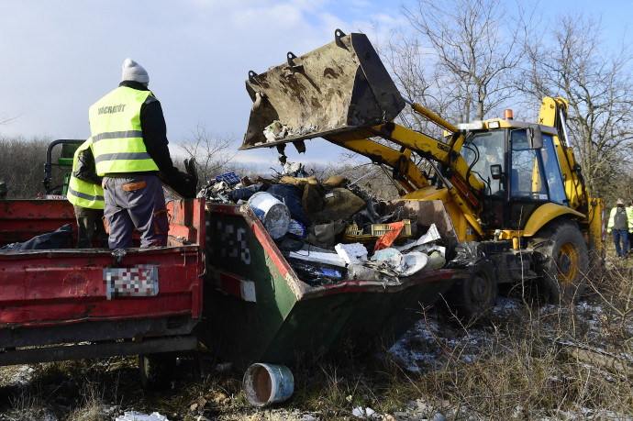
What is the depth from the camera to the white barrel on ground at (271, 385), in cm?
340.4
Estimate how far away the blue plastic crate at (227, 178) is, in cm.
492.0
